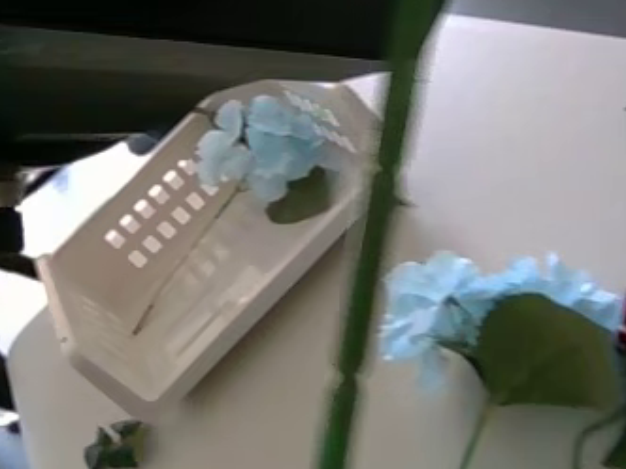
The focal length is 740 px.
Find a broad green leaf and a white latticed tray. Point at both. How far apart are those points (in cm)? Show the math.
Broad green leaf: pixel (525, 345), depth ≈ 43.8 cm
White latticed tray: pixel (148, 296), depth ≈ 86.9 cm
Offset across the image ≈ 31.5 cm
Depth offset = 86.9 − 43.8 = 43.1 cm
Distance = √(offset across the image² + depth offset²) = √(31.5² + 43.1²) = 53.4 cm
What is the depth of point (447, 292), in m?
0.466
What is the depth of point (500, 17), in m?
2.279
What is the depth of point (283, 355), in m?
0.682
